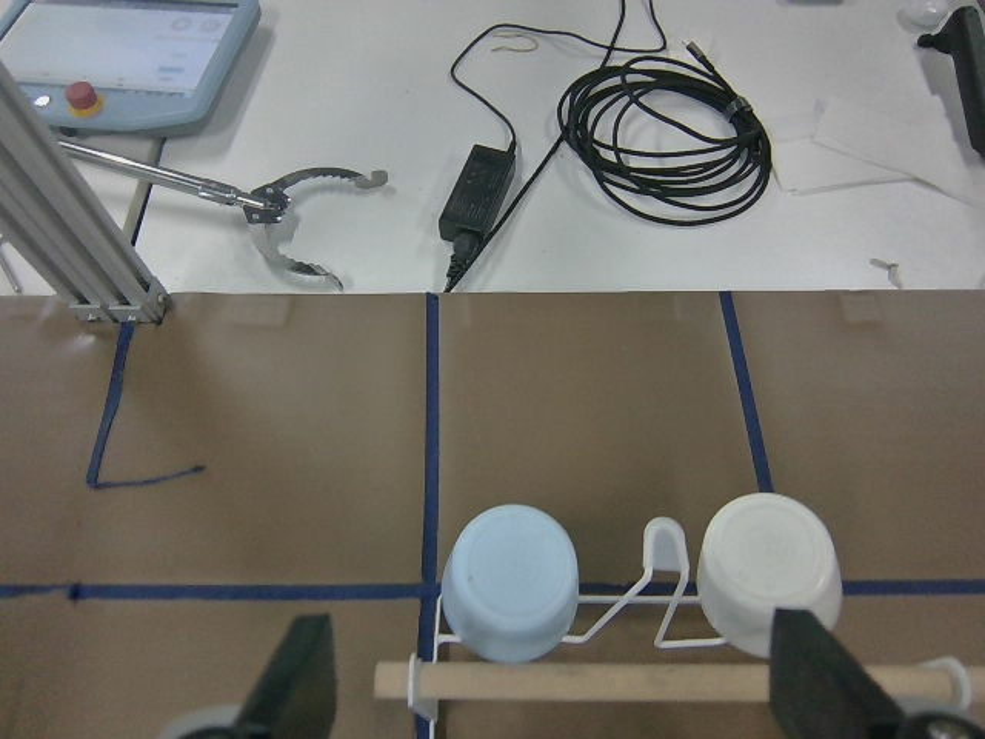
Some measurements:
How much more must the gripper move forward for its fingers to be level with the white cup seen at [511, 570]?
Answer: 159 millimeters.
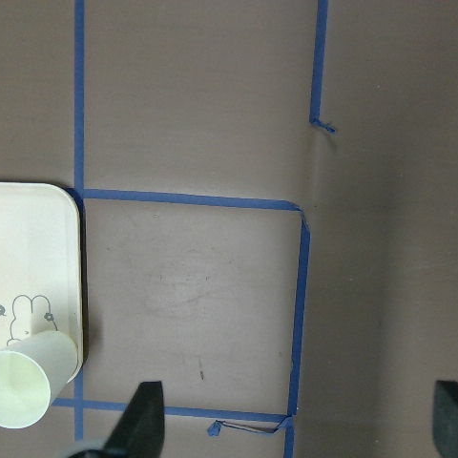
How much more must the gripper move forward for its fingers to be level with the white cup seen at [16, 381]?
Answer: 289 millimeters.
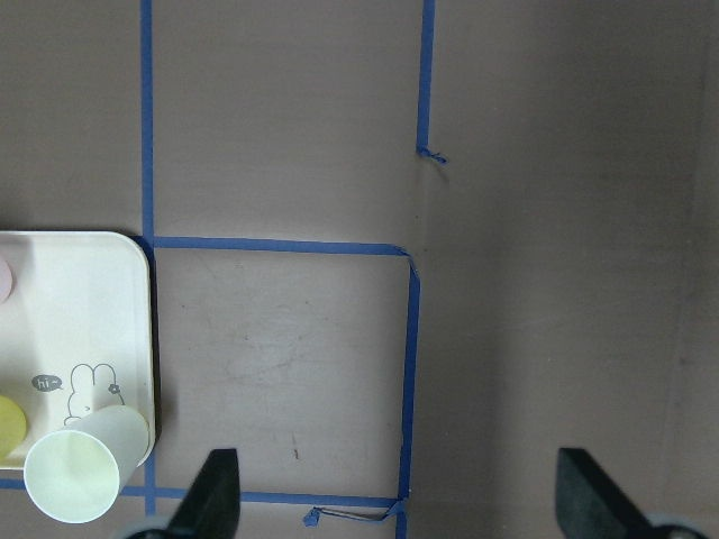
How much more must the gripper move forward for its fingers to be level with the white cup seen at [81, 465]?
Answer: 288 millimeters.
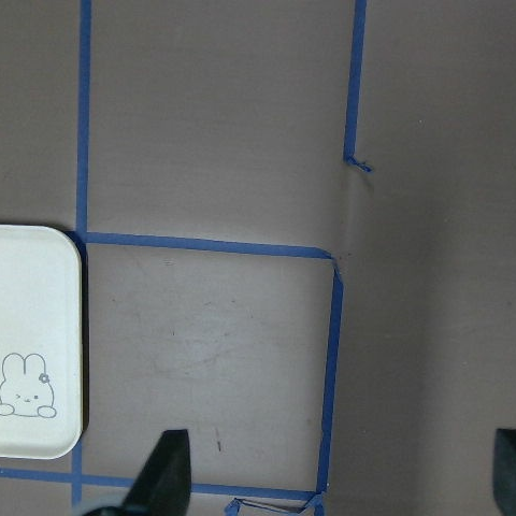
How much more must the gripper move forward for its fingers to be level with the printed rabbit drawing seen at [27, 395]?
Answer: 307 millimeters.
